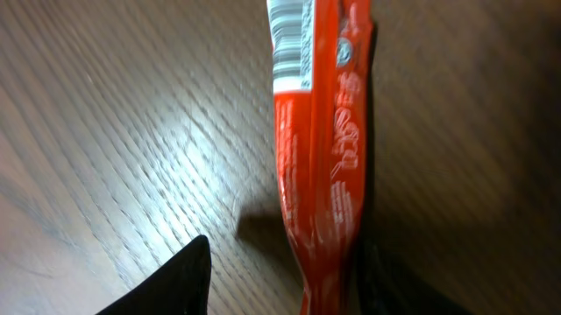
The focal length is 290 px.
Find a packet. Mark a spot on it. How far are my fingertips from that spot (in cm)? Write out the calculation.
Where the fingertips would meet: pixel (277, 260), depth ≈ 9.5 cm
Packet: pixel (320, 27), depth ≈ 8.3 cm
Forward = object depth - fingertip depth = 8.3 - 9.5 = -1.2 cm
Right of the fingertips ≈ 1.3 cm
Down from the fingertips ≈ -7.3 cm
Straight-line distance = √(forward² + right² + down²) = √((-1.2)² + 1.3² + (-7.3)²) = 7.5 cm
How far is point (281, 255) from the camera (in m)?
0.106
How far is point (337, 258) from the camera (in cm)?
8.7
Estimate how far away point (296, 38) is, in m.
0.084
